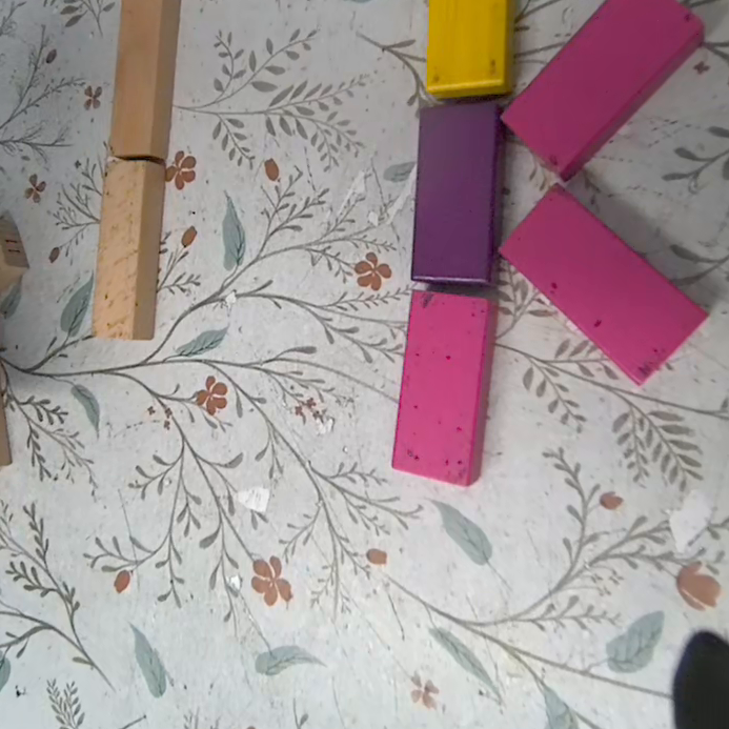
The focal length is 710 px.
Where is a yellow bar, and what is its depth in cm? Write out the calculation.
Location: (469, 4)
Opposite edges: (429, 3), (515, 6)
Span in the image = √((515 − 429)² + (6 − 3)²) = 86 px
Real span ≈ 3.1 cm
Depth = focal length × real span / span in the image = 710 × 3.1 / 86 = 25.6 cm
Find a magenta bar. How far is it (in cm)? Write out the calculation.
Location: (444, 389)
Opposite edges: (400, 382), (487, 392)
Span in the image = √((487 − 400)² + (392 − 382)²) = 88 px
Real span ≈ 3.0 cm
Depth = focal length × real span / span in the image = 710 × 3.0 / 88 = 24.2 cm
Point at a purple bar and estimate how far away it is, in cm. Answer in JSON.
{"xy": [457, 195], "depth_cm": 25.0}
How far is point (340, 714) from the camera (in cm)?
26.8
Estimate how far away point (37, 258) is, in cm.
36.2
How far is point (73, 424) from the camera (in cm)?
34.1
